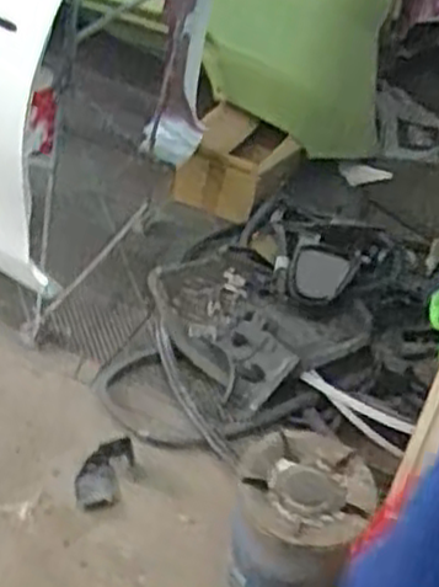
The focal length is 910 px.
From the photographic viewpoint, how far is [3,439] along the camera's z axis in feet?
5.981

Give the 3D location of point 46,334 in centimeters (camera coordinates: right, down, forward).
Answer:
(-38.8, 9.1, 200.9)

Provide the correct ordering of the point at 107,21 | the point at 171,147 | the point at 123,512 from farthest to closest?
the point at 107,21 → the point at 171,147 → the point at 123,512

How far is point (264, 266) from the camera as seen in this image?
2121mm

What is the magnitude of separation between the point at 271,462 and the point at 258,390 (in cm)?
51.0

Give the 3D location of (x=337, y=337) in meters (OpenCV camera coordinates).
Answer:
(0.263, 0.099, 2.028)

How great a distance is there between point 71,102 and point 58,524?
1083 millimetres

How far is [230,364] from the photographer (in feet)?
6.628

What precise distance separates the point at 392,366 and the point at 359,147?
70.4cm

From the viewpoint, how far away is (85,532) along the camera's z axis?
5.627ft

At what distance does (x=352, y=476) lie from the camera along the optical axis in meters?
1.409

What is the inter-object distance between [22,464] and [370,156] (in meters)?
1.351

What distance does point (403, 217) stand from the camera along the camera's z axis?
2.526 m

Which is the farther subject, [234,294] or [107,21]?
[107,21]

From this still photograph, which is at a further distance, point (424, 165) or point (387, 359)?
point (424, 165)

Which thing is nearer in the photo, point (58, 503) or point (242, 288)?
point (58, 503)

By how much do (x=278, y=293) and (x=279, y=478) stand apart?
722mm

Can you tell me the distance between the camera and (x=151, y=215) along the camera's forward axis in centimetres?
225.1

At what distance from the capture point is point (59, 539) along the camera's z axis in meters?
1.708

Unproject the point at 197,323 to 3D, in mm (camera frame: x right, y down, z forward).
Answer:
(-53, 70, 2129)

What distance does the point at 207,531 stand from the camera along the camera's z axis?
170.9 cm

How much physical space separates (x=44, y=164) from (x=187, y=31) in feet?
1.641

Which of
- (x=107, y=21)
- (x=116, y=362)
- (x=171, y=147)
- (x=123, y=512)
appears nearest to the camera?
(x=123, y=512)
